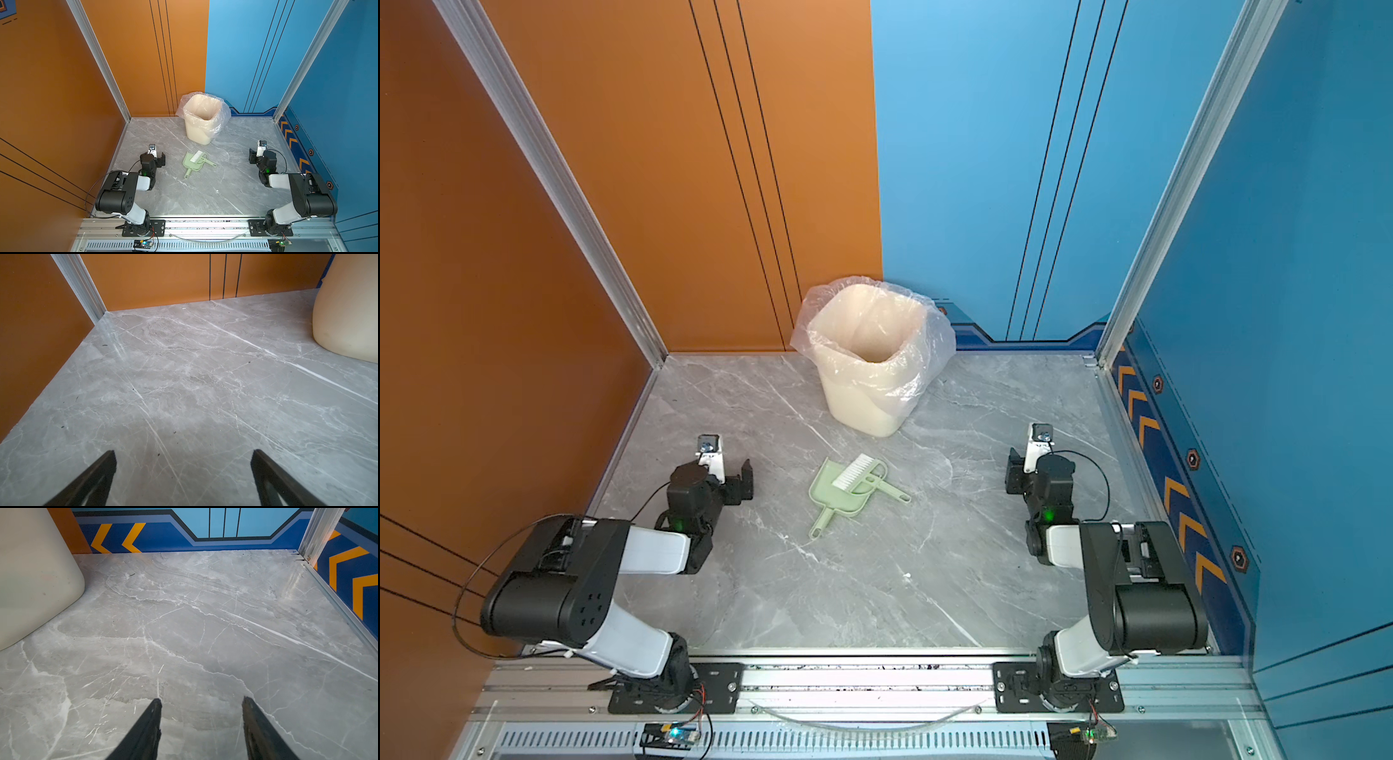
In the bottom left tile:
Would the cream bin at [21, 565] remain out ahead of the end effector after it moves 30 cm forward?
nope

left or right of the gripper, the cream bin at [21, 565]?
left

